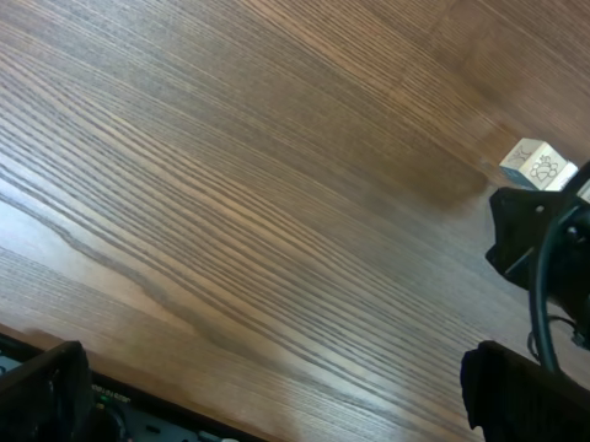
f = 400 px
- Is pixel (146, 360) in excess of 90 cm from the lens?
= No.
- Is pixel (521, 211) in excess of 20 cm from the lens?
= Yes.
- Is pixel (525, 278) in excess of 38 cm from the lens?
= No.
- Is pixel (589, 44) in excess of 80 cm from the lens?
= No.
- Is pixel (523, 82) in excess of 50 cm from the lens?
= No.
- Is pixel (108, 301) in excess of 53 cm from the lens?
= No.
